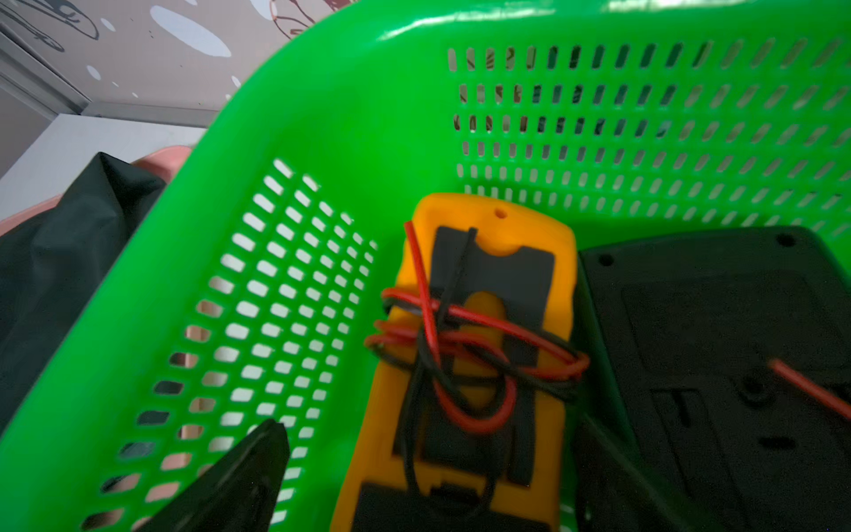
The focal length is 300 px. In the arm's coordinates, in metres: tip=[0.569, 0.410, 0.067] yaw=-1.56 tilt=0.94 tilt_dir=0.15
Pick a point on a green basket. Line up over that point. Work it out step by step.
Green basket: at (639, 117)
Spot straight below the gripper: (428, 434)
Gap right in the image ≈ 0.079 m
Gap up in the image ≈ 0.092 m
Image right, in the arm's axes = (cos(yaw), sin(yaw)) = (cos(-1.56), sin(-1.56)) = (0.011, -1.000)
Image up, in the arm's axes = (-sin(yaw), cos(yaw)) = (1.000, 0.011)
Move = gap right × image right + gap up × image up = 0.079 × (0.011, -1.000) + 0.092 × (1.000, 0.011) = (0.093, -0.078) m
Goal = tip + move = (0.569, 0.410) + (0.093, -0.078) = (0.662, 0.332) m
Length of the move = √(0.093² + (-0.078)²) = 0.121 m
Lined up before the move (within 0.02 m)? 0.121 ≥ 0.02, so no
